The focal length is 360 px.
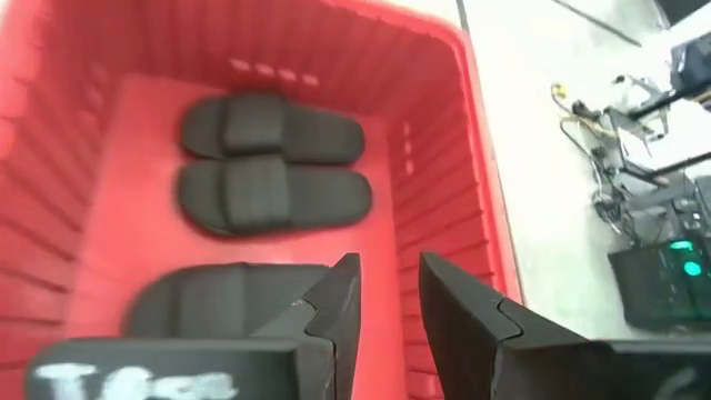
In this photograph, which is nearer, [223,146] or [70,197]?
[70,197]

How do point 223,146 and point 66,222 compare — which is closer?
point 66,222

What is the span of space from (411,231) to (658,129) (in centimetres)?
267.8

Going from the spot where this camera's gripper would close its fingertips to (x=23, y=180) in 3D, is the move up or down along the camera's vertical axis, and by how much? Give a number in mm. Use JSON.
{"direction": "up", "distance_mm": 35}

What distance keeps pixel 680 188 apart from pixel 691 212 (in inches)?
5.54

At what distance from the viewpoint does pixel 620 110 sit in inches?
92.04

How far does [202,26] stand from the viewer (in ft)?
1.34

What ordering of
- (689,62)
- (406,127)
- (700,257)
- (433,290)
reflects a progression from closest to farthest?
(433,290)
(406,127)
(700,257)
(689,62)

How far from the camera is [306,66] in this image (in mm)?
471

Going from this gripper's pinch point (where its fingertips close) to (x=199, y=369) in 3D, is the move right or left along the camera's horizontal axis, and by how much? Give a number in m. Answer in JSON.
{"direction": "left", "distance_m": 0.026}

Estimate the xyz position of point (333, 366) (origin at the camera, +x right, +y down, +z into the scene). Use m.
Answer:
(-0.003, 0.025, 0.055)

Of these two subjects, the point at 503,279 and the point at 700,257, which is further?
the point at 700,257

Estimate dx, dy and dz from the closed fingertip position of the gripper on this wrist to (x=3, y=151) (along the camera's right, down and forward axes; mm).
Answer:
(-260, -54, 144)

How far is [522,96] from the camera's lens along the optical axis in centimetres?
217.6

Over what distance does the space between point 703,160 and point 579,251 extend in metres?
0.85

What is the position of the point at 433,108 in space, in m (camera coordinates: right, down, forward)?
(0.101, -0.121, 0.466)

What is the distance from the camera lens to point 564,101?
7.620ft

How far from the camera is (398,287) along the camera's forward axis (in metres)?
0.52

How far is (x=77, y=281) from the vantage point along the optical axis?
36.5 centimetres

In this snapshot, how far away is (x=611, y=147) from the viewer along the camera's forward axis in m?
2.23

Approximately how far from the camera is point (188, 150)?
450mm

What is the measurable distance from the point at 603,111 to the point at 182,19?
2.67m

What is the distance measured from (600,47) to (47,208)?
11.933ft

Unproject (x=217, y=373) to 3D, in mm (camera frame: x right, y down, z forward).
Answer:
(-14, 17, 36)

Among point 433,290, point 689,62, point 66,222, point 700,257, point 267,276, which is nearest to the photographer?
point 433,290

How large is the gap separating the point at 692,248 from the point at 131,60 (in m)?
2.38

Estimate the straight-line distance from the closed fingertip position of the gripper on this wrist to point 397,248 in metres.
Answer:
0.43
